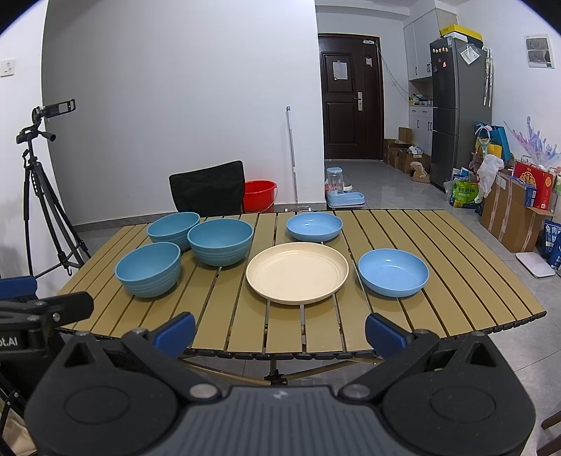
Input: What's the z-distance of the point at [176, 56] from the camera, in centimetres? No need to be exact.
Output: 143 centimetres.
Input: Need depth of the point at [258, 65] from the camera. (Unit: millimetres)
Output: 1480 millimetres.
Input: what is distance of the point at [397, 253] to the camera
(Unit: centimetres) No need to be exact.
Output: 51 centimetres.
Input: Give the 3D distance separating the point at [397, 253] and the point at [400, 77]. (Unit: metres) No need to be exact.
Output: 4.18 metres.
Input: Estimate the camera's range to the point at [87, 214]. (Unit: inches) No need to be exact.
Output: 85 inches.
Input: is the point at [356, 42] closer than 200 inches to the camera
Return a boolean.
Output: True
